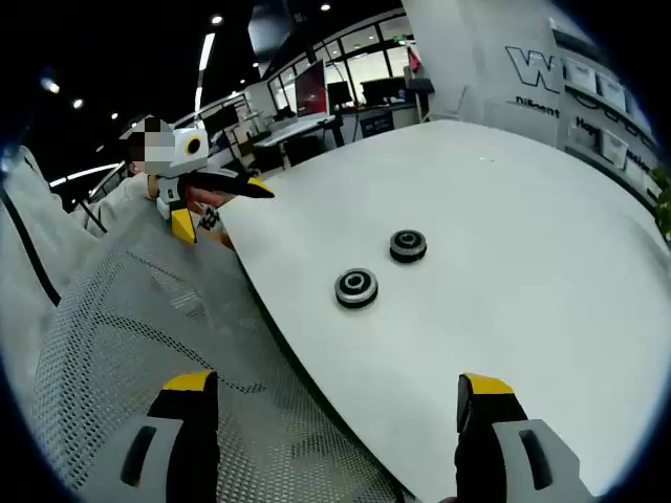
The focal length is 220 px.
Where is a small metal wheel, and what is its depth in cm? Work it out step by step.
Location: (358, 285)
Edges: (334, 288), (377, 288)
Size in the image = 377 − 334 = 43 px
Real size ≈ 4.2 cm
Distance from the camera = focal length × real size / size in the image = 220 × 4.2 / 43 = 21.5 cm
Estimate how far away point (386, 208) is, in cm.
33.5
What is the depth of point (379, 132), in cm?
191.1
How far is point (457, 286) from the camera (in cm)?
20.3
